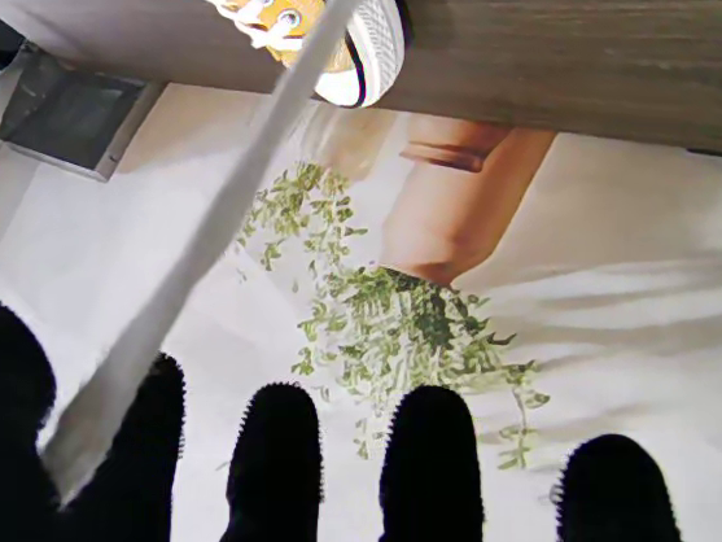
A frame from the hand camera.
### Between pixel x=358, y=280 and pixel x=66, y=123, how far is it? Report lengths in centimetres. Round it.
45

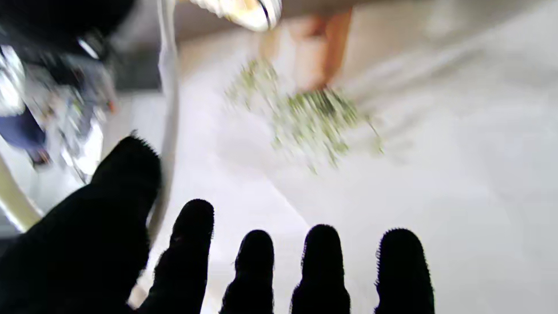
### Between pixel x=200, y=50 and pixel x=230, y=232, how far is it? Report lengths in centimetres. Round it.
37

